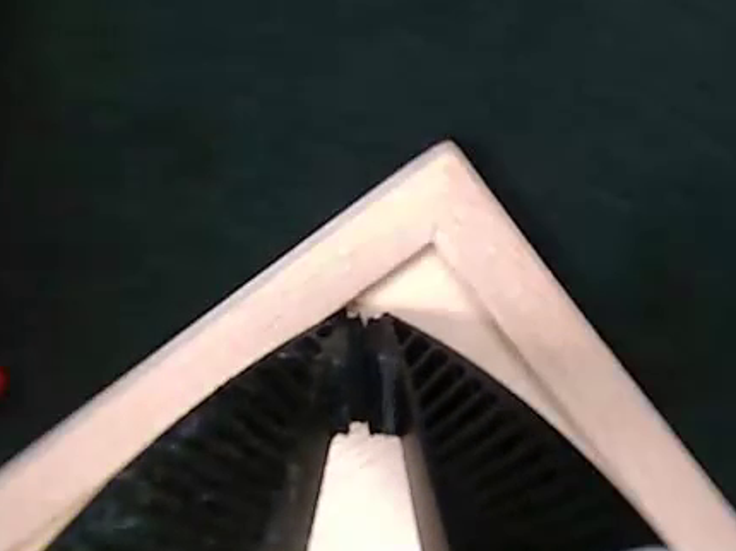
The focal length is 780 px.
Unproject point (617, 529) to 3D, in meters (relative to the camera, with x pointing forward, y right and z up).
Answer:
(0.088, 0.028, -0.029)

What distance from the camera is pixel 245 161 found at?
0.400 ft

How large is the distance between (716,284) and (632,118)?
31mm

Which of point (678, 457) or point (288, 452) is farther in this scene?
point (678, 457)

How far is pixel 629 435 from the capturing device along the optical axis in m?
0.130

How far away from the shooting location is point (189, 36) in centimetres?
11.5

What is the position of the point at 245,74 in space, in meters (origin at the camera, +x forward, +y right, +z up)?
(0.117, -0.018, 0.030)

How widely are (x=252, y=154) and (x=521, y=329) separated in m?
0.051

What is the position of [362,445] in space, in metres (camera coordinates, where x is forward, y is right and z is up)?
(0.132, -0.001, -0.028)

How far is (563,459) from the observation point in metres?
0.099

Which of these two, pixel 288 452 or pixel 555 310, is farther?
pixel 555 310

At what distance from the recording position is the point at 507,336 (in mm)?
125

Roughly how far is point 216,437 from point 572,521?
1.79 inches

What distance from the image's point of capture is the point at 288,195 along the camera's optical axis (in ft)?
0.405

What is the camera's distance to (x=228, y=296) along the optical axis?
0.131 metres

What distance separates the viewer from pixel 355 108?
0.118m

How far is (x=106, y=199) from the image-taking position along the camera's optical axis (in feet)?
0.410

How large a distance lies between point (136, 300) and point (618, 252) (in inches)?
3.10

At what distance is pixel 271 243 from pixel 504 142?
0.133ft

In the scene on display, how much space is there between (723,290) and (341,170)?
6.4cm
